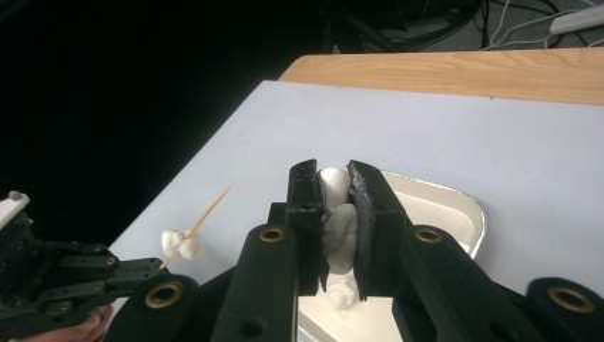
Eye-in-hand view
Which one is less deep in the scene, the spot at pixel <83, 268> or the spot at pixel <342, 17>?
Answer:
the spot at pixel <83, 268>
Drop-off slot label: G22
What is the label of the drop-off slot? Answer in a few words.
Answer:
G22
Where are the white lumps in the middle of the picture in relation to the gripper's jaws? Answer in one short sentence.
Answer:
They are between the gripper's two black jaws.
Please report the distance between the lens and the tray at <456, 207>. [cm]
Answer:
around 24.4 cm
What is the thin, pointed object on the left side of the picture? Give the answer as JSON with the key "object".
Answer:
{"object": "toothpick"}
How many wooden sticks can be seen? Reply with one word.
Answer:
One
